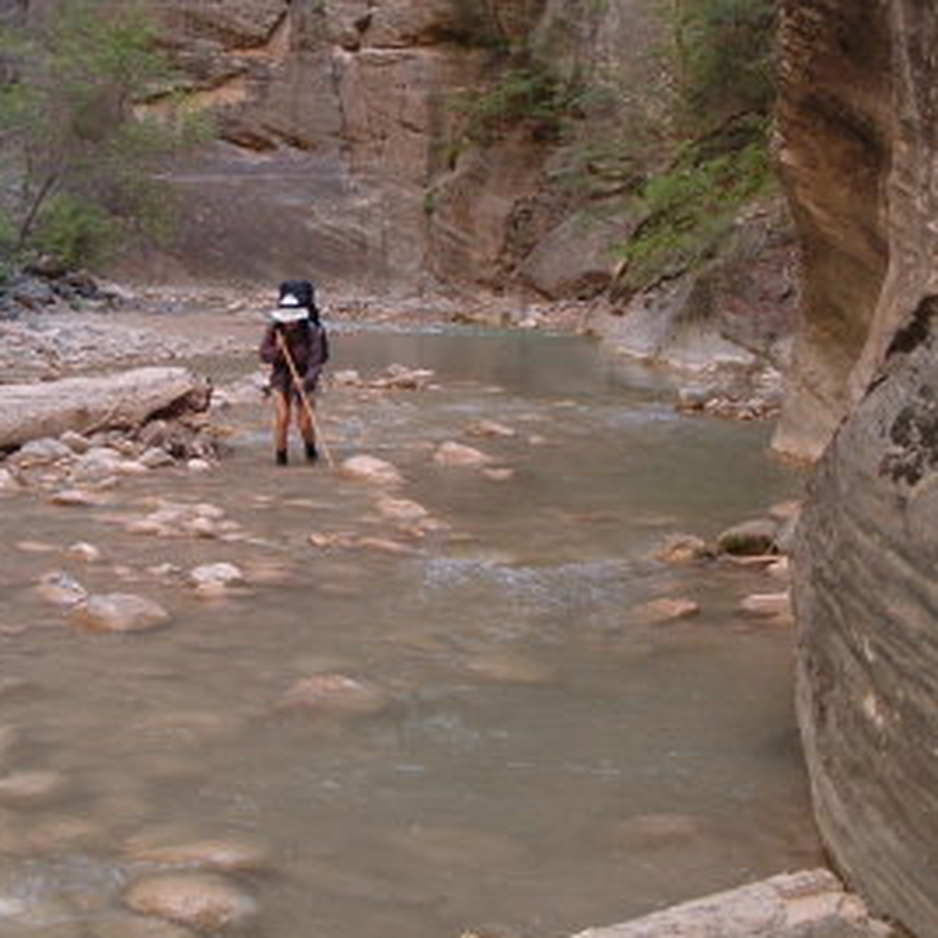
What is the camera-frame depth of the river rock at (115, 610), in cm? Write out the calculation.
Edges: (72, 612), (169, 612)
Actual span across the line of sight ≈ 37.9 cm
Apparent span = 169 - 72 = 97 px
Focal length ≈ 1450 px
Depth = focal length · actual span / apparent span = 1450 · 37.9 / 97 = 566.5 cm
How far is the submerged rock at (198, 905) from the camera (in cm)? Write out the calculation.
Edges: (129, 886), (256, 913)
Actual span across the line of sight ≈ 29.6 cm
Apparent span = √((256 - 129)² + (913 - 886)²) = 130 px
Depth = focal length · actual span / apparent span = 1450 · 29.6 / 130 = 330.2 cm
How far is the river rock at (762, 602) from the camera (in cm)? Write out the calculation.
Edges: (739, 607), (791, 603)
Actual span across the line of sight ≈ 21.9 cm
Apparent span = √((791 - 739)² + (607 - 603)²) = 52 px
Depth = focal length · actual span / apparent span = 1450 · 21.9 / 52 = 610.7 cm
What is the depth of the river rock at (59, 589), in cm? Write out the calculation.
Edges: (35, 589), (88, 590)
Actual span across the line of sight ≈ 22.4 cm
Apparent span = √((88 - 35)² + (590 - 589)²) = 53 px
Depth = focal length · actual span / apparent span = 1450 · 22.4 / 53 = 612.8 cm
